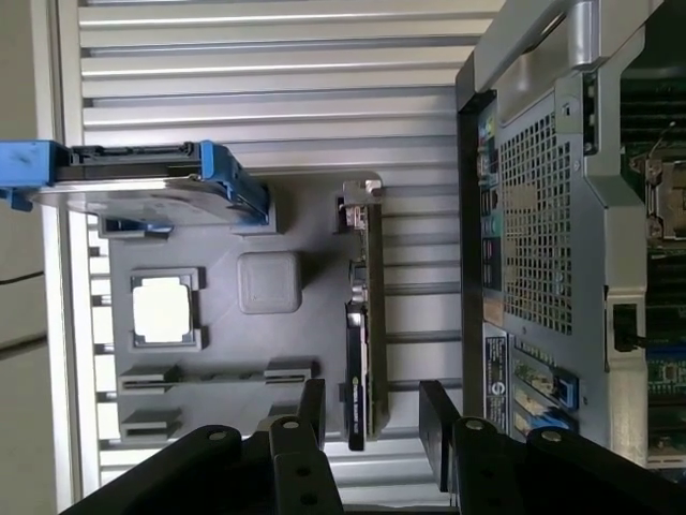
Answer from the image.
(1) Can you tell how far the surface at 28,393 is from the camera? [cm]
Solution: about 117.2 centimetres
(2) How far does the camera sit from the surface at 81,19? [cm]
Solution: about 33.6 centimetres
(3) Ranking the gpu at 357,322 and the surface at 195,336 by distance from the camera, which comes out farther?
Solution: the surface at 195,336
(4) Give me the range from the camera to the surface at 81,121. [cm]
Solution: about 33.7 centimetres
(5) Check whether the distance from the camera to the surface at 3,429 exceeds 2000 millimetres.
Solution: no
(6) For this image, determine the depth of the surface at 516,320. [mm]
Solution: about 263 millimetres
